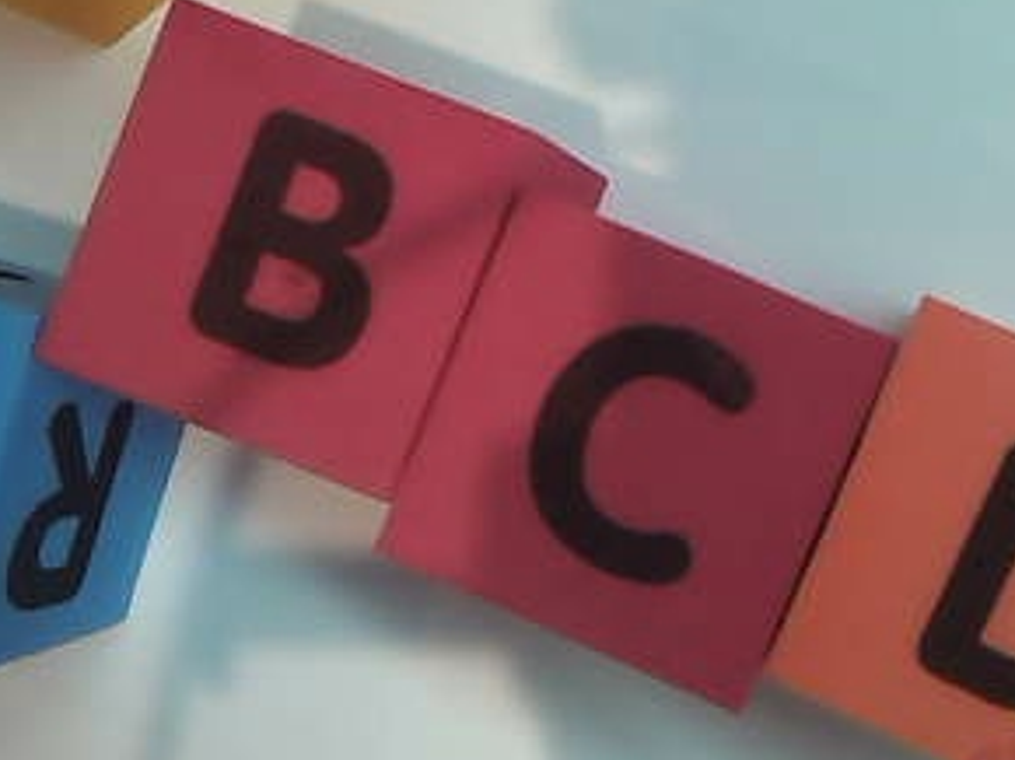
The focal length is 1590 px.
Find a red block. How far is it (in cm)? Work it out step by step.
Pixel: (649, 415)
Endpoints: (450, 370), (817, 526)
Size in the image = sqrt((817 - 450)**2 + (526 - 370)**2) = 399 px
Actual size ~ 5.0 cm
Distance = focal length * actual size / size in the image = 1590 * 5.0 / 399 = 19.9 cm
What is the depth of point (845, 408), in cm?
19.3
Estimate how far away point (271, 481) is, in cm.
25.2
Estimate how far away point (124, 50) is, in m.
0.256
